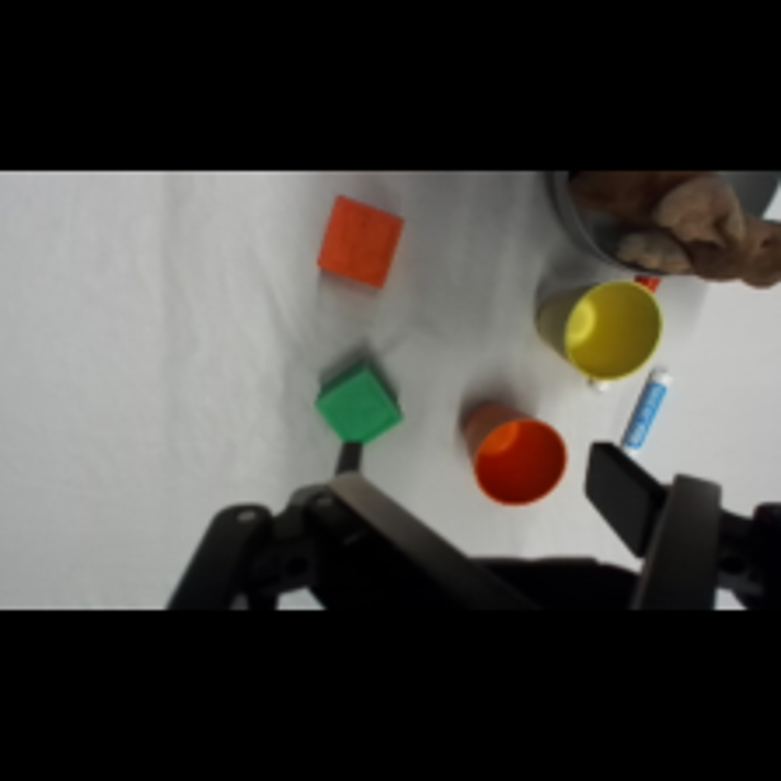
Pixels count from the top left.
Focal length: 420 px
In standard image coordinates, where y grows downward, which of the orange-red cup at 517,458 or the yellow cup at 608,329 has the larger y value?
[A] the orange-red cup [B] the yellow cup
A
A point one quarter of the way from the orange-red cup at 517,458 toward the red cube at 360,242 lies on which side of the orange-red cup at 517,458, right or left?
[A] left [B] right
A
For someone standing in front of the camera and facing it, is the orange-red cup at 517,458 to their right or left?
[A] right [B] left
B
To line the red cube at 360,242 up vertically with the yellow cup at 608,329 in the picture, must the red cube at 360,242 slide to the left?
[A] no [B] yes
A
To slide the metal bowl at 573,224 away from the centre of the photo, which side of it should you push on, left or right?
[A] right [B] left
B
